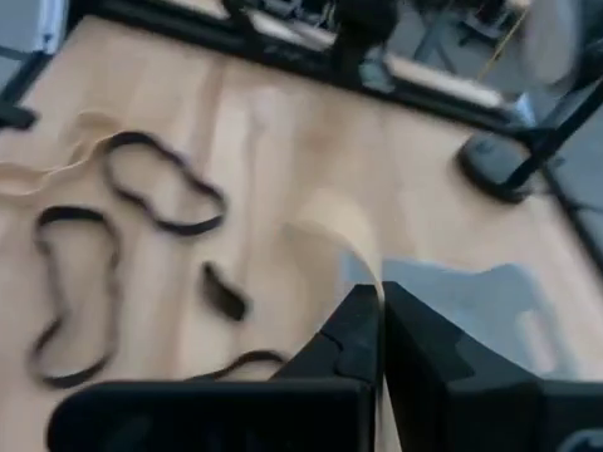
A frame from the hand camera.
Input: Report the depth value at pixel (273,328). A rough figure will do.
Output: approx. 339 millimetres
Input: Compare pixel (72,209) with pixel (336,102): which one is closer to the camera?
Output: pixel (72,209)
Input: So how far away from us is pixel (434,409) in this picture? A rough figure will do.
Output: approx. 58 millimetres
Input: Quick one: depth of pixel (506,229)? A rough figure will do.
Output: approx. 530 millimetres
Input: Estimate the distance from the camera to pixel (49,289). A rough figure will do.
Output: approx. 306 millimetres
Input: Compute the depth of pixel (310,344) in camera coordinates. A rough figure will do.
Output: approx. 71 millimetres
Input: what's the real distance pixel (336,102) to pixel (310,344)
A rough figure will do.
Output: approx. 565 millimetres
